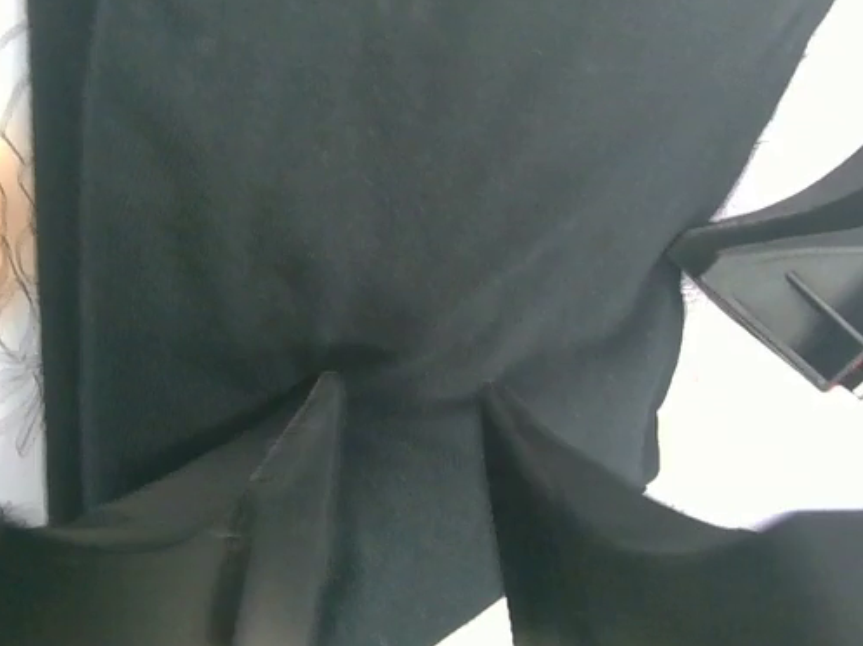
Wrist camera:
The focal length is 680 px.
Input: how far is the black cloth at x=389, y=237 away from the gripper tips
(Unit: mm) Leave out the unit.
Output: 35
